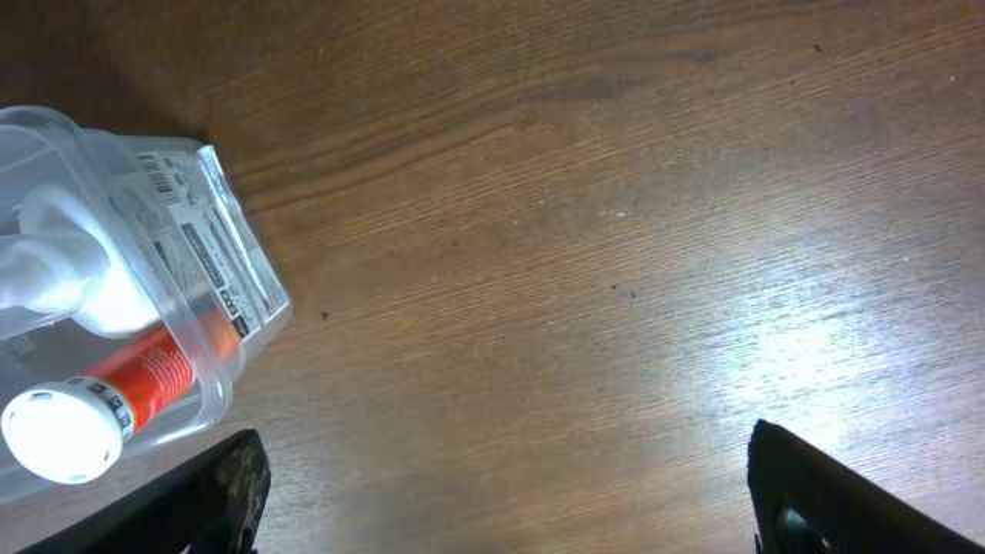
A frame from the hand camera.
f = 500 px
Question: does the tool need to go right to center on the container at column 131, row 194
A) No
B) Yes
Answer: A) No

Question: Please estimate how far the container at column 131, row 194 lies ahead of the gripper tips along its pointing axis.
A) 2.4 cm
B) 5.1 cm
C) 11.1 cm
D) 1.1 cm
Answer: C) 11.1 cm

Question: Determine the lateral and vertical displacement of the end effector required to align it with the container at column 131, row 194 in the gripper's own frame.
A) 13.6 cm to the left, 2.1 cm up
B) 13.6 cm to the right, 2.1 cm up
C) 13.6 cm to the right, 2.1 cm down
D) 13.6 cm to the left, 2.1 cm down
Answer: A) 13.6 cm to the left, 2.1 cm up

